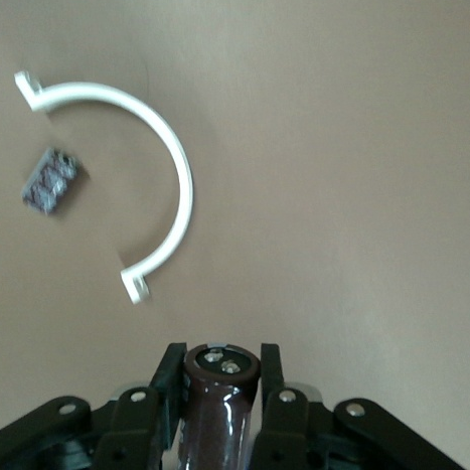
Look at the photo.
> How long is the small dark chip at [53, 179] from one end to the other (centimeters)? Answer in JSON.
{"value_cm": 5.0}
> Could you figure out which of the small dark chip at [53, 179] and the capacitor at [218, 400] is farther away? Answer in JSON.
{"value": "small dark chip"}
